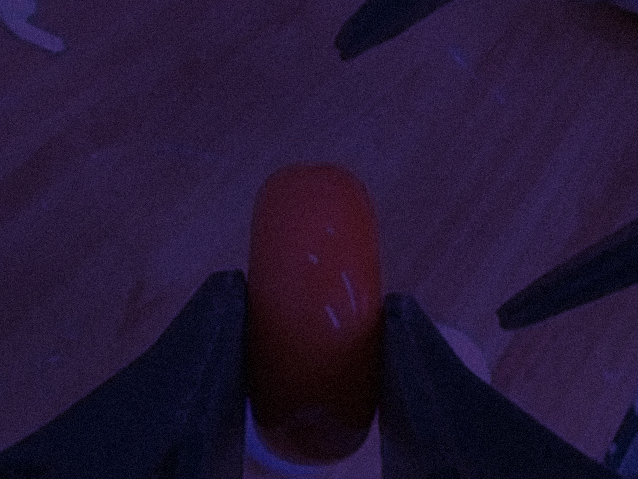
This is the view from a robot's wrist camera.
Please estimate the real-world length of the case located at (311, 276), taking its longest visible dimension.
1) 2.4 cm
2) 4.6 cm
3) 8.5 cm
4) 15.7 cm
2) 4.6 cm
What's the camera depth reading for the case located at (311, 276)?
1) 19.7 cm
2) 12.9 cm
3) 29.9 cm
2) 12.9 cm
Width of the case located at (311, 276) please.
1.9 cm
